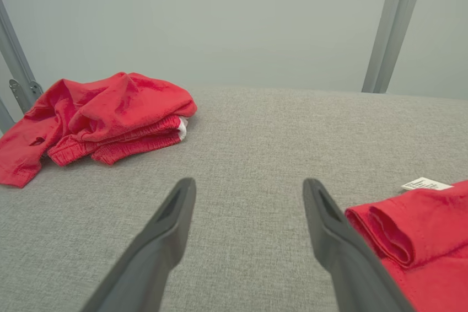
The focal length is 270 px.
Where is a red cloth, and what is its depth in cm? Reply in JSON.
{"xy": [109, 119], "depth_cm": 22.9}
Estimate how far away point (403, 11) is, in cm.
54.6
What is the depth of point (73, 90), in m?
0.25
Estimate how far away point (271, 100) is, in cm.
36.2
